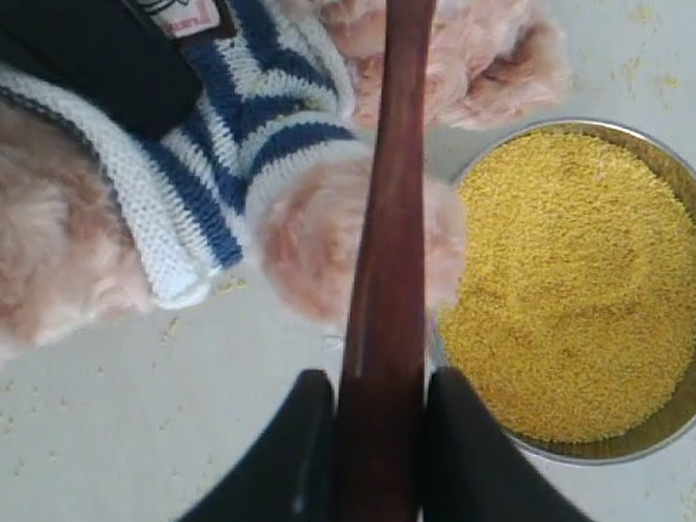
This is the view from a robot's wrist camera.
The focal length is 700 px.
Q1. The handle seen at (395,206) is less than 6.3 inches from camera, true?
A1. yes

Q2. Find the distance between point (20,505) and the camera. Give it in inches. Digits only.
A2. 11.8

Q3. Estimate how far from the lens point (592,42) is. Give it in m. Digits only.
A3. 0.362

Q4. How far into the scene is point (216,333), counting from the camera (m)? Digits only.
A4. 0.318

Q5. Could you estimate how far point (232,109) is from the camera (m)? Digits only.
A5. 0.194

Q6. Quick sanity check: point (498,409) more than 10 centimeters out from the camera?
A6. yes

